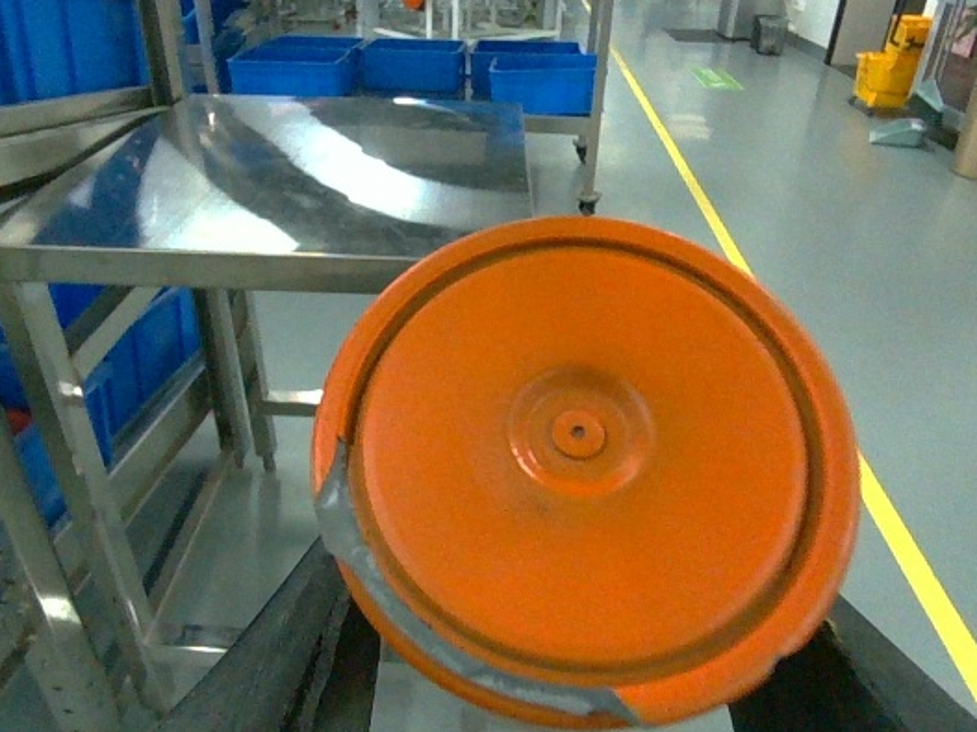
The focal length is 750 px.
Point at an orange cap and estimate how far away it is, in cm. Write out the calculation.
Pixel: (597, 436)
Endpoints: (515, 676), (670, 236)
Size in pixels = sqrt((670 - 515)^2 + (676 - 236)^2) = 467 px
Physical size ≈ 4.1 cm
Distance from the camera = focal length * physical size / size in pixels = 750 * 4.1 / 467 = 6.6 cm
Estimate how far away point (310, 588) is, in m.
0.065
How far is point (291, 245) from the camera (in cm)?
70.8
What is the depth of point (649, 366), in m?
0.068
